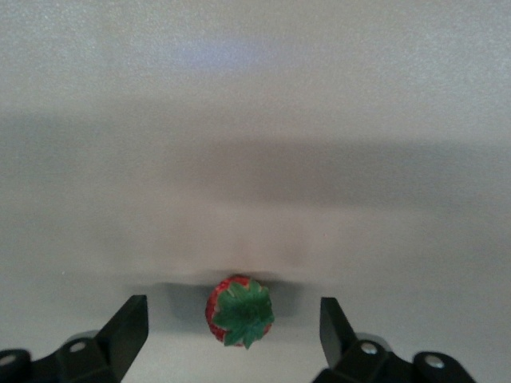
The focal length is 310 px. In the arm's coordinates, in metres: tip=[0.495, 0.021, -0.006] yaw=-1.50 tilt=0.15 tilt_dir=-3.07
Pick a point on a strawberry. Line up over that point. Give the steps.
Strawberry: at (240, 318)
Where the gripper would land: (237, 305)
Error right in the picture ~ 0.004 m
Error up in the picture ~ 0.010 m, ignoring height (the point only appears below the landing spot because of the viewpoint)
Picture right, in the arm's axes = (cos(yaw), sin(yaw)) = (cos(-1.50), sin(-1.50)) = (0.071, -0.997)
Picture up, in the arm's axes = (-sin(yaw), cos(yaw)) = (0.997, 0.071)
Move = error right * picture right + error up * picture up = 0.004 * (0.071, -0.997) + 0.010 * (0.997, 0.071) = (0.010, -0.003) m
Target = tip + move = (0.495, 0.021) + (0.010, -0.003) = (0.505, 0.018) m
Distance to move = sqrt(0.010**2 + (-0.003)**2) = 0.010 m
Lined up already (within 0.02 m)? 0.010 < 0.02, so yes
